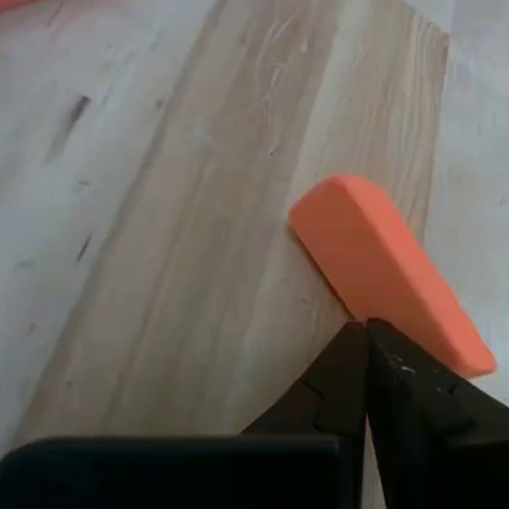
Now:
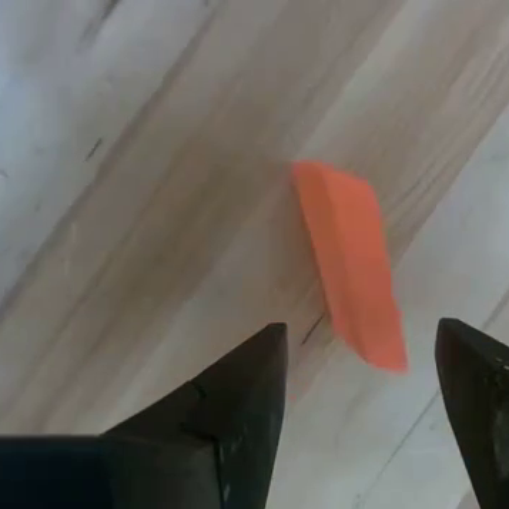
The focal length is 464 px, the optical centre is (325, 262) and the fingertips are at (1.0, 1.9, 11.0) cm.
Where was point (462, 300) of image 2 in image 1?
[502, 296]
